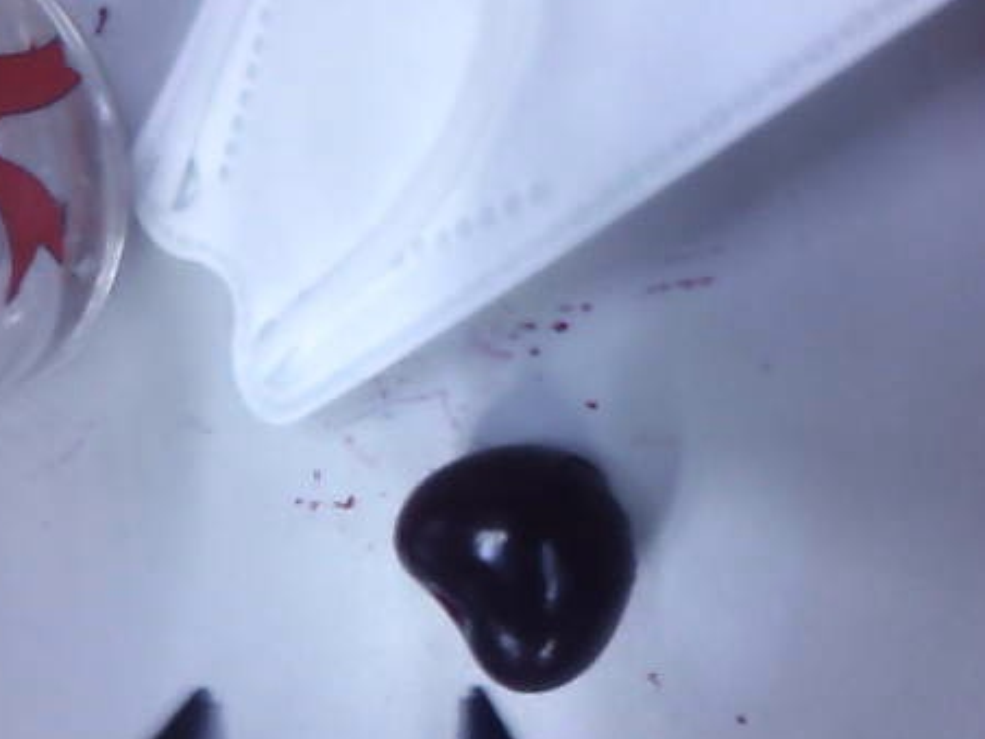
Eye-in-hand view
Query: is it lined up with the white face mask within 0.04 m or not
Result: no
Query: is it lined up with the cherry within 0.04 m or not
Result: yes
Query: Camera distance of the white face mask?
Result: 0.100 m
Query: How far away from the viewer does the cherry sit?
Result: 0.118 m
